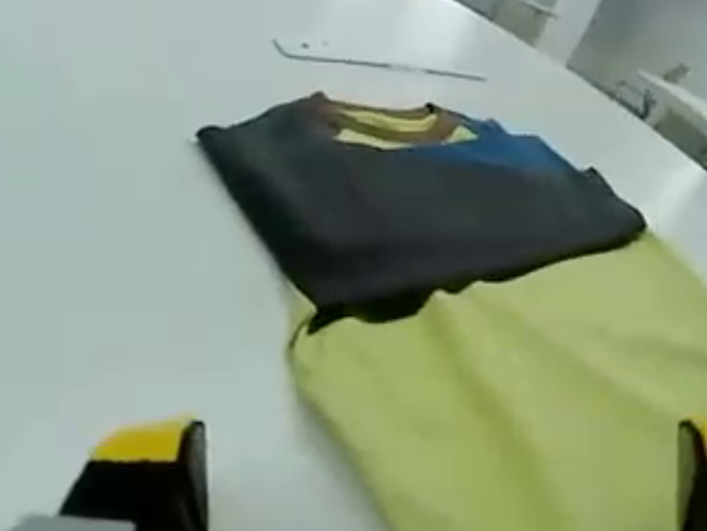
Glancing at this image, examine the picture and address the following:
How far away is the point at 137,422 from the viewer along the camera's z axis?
14.7 cm

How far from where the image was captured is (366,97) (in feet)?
1.339

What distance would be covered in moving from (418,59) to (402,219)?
0.377 m

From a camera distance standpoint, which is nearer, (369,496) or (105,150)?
(369,496)

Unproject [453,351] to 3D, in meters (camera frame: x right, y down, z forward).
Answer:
(0.043, 0.038, 0.202)

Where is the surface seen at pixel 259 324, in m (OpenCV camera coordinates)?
(-0.040, 0.025, 0.195)

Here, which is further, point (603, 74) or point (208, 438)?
point (603, 74)

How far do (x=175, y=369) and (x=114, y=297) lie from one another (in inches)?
1.69

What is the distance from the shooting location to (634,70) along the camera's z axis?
4.049 m

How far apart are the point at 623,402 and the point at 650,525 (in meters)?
0.071

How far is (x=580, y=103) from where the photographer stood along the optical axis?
68.5 centimetres

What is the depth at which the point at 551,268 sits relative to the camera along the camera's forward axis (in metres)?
0.278

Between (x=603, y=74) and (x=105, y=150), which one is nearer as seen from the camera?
(x=105, y=150)

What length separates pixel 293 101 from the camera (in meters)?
0.335

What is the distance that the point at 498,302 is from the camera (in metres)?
0.238

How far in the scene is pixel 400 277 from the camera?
222 mm

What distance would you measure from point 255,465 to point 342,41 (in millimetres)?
495

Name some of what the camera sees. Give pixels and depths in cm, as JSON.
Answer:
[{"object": "yellow cloth", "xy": [563, 420], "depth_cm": 18.9}]
